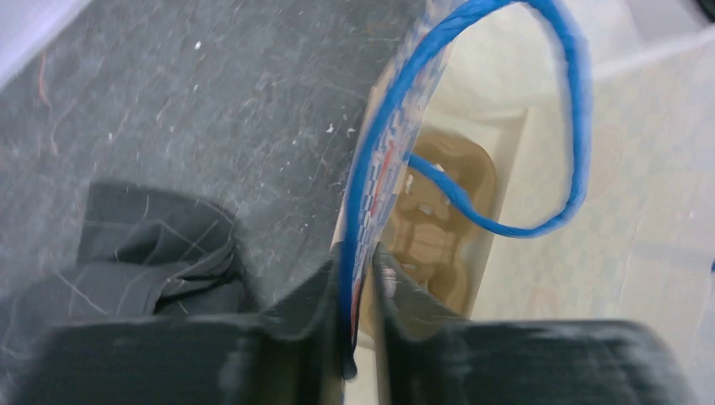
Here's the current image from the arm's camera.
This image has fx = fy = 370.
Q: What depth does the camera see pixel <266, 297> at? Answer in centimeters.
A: 42 centimeters.
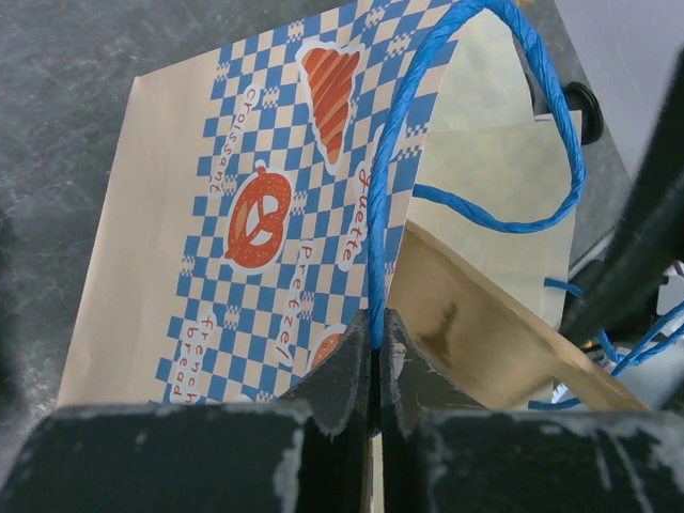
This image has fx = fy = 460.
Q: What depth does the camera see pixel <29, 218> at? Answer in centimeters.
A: 38 centimeters.
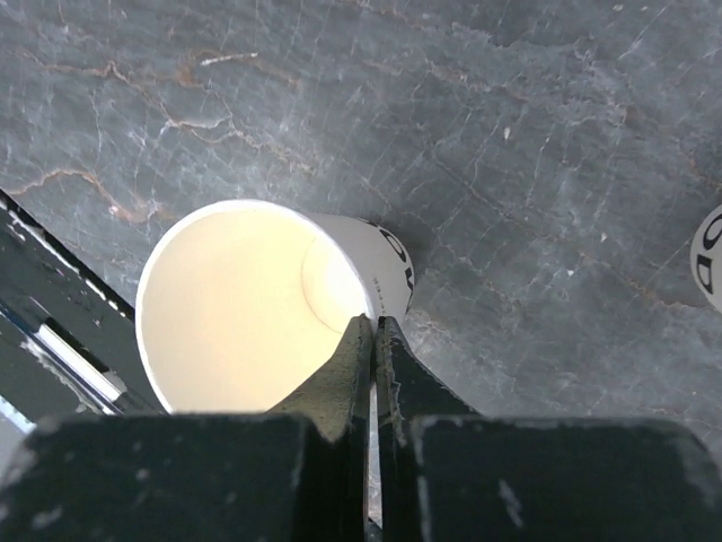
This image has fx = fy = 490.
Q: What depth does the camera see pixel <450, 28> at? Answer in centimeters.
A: 24 centimeters.
